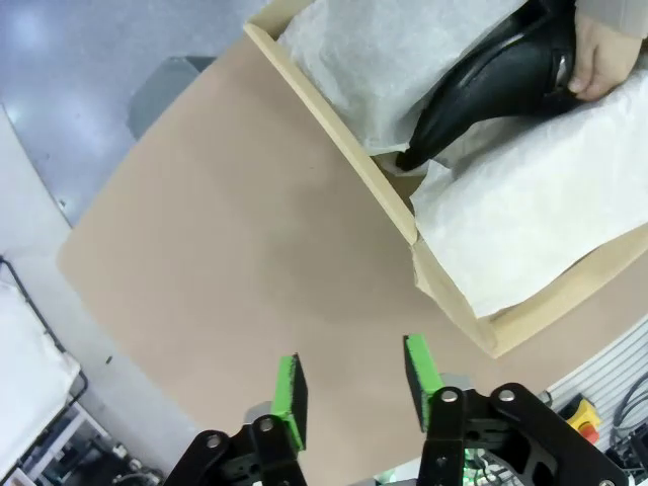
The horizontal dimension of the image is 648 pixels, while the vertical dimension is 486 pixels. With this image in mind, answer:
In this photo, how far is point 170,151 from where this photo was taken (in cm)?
38.6

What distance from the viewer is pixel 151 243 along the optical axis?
43.0 cm

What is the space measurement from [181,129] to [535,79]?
36.0cm

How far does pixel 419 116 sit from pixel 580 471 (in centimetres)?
26.3

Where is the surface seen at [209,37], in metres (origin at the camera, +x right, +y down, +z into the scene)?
(-0.430, -0.792, 1.068)

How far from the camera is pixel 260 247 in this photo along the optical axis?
0.41 metres

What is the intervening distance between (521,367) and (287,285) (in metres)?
0.32

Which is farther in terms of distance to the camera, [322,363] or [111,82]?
[111,82]

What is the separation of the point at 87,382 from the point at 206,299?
69.28 inches

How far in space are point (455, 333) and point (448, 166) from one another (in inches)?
8.67

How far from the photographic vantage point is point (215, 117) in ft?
1.21

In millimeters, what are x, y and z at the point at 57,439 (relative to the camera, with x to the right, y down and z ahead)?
(-1660, 1068, 1582)

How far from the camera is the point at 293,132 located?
0.36m

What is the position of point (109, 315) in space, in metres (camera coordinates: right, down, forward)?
(-0.337, 0.079, 0.483)

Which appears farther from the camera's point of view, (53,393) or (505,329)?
(53,393)

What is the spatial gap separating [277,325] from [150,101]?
2.414 feet

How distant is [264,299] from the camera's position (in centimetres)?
43.7

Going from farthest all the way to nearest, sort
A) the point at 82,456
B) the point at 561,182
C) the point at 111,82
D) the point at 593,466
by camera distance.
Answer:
the point at 82,456 > the point at 111,82 > the point at 561,182 > the point at 593,466

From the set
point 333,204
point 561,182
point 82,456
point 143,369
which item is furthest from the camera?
point 82,456

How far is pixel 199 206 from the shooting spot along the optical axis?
40.5 cm

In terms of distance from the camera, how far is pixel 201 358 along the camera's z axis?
48.4 centimetres

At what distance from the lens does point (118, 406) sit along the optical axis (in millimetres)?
1642
